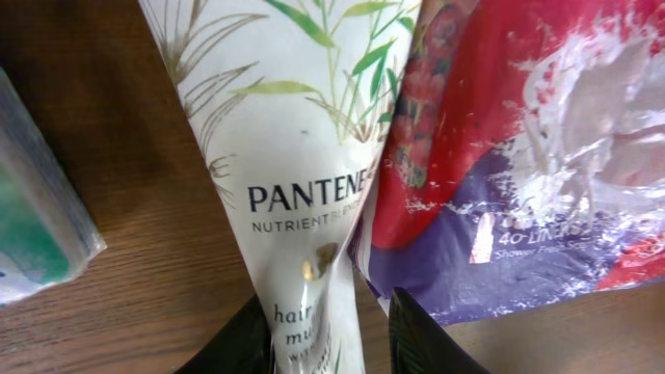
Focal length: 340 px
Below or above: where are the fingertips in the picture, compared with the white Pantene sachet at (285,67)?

Below.

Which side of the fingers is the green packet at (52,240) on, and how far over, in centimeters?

7.8 centimeters to the left.

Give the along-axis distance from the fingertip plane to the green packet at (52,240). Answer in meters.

0.007 meters.

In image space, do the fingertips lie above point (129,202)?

Nope.

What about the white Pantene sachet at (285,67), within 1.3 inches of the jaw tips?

Nope.

